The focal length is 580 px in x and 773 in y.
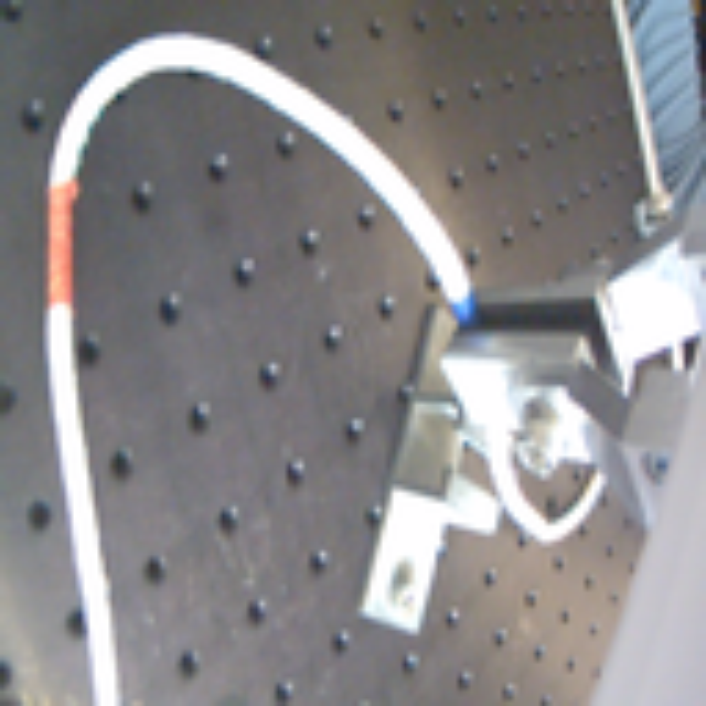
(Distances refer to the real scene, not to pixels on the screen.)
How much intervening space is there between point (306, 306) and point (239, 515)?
54 mm

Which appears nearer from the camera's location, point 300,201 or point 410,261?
point 300,201

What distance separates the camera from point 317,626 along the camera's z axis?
18.4 cm

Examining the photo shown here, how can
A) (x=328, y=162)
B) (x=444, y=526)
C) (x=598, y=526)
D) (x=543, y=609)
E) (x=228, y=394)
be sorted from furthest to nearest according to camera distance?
(x=598, y=526)
(x=543, y=609)
(x=444, y=526)
(x=328, y=162)
(x=228, y=394)

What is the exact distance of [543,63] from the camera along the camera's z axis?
27.1 cm

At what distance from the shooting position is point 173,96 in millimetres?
158

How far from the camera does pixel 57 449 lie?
13.8cm

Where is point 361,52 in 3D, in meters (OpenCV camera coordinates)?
(0.005, -0.082, 0.200)

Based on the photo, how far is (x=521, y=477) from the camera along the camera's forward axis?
0.821ft

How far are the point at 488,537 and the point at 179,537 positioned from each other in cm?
13.5

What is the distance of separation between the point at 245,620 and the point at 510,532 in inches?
5.06

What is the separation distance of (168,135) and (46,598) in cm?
10.2

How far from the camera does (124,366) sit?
14.9 centimetres

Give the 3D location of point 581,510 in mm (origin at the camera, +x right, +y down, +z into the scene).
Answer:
(119, 60, 274)

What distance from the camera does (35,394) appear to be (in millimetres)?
135

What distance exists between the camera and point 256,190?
17.5 cm

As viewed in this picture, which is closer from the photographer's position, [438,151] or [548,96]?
[438,151]

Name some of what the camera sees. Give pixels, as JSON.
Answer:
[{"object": "fixture", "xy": [427, 504]}, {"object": "red band", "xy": [63, 250]}]
